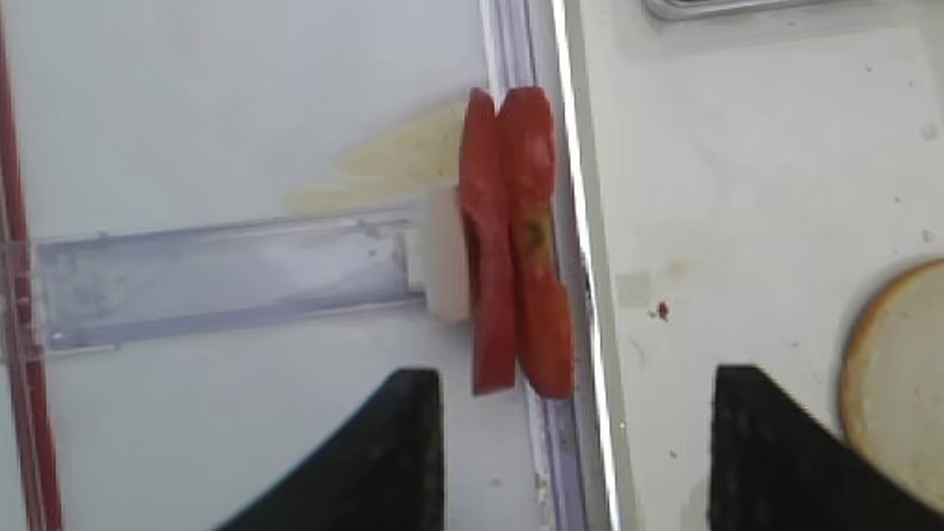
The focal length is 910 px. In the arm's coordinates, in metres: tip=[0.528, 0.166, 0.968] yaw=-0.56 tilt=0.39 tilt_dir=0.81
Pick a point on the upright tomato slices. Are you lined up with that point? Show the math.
Upright tomato slices: pixel (521, 244)
Spot straight below the gripper: (534, 328)
Error right in the image ~ -0.003 m
Error up in the image ~ 0.023 m
Image right, in the arm's axes = (cos(yaw), sin(yaw)) = (cos(-0.56), sin(-0.56)) = (0.847, -0.531)
Image up, in the arm's axes = (-sin(yaw), cos(yaw)) = (0.531, 0.847)
Move = error right * image right + error up * image up = -0.003 * (0.847, -0.531) + 0.023 * (0.531, 0.847) = (0.010, 0.021) m
New position = tip + move = (0.528, 0.166) + (0.010, 0.021) = (0.538, 0.187) m
Distance to move = sqrt(0.010**2 + 0.021**2) = 0.023 m
Lined up (within 0.02 m)? 0.023 >= 0.02, so no
